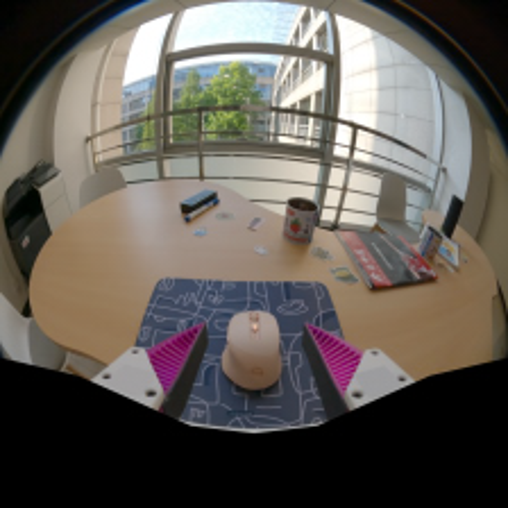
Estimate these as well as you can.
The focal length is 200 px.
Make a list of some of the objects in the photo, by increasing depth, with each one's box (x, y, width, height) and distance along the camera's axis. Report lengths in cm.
pink computer mouse: [222, 311, 59, 79]; 19.4 cm
dark blue mouse pad: [136, 279, 206, 150]; 28.6 cm
small sticker: [329, 265, 29, 18]; 36.8 cm
strawberry print mug: [283, 197, 37, 48]; 40.0 cm
red and black magazine: [336, 231, 102, 59]; 40.3 cm
small sticker: [311, 247, 22, 14]; 41.8 cm
small sticker: [247, 218, 16, 13]; 50.2 cm
small card box: [179, 190, 39, 23]; 53.1 cm
white chair: [79, 168, 48, 38]; 96.8 cm
white chair: [376, 172, 44, 71]; 125.6 cm

